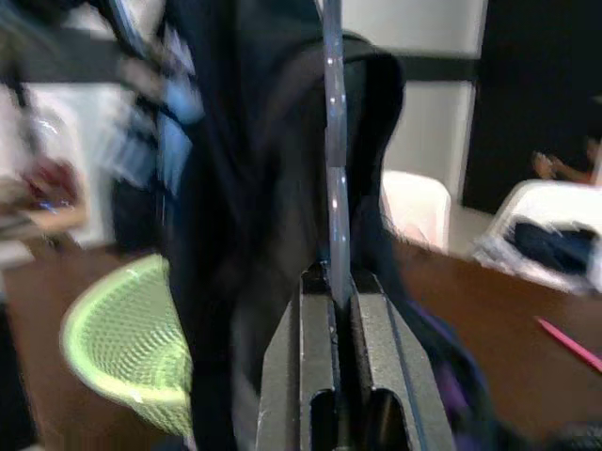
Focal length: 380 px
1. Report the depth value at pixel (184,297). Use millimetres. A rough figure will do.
172 mm or so.
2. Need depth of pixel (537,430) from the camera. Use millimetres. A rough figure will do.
Looks like 368 mm.
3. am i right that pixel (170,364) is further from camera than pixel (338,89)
Yes.
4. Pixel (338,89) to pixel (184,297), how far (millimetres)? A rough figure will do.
The distance is about 120 mm.
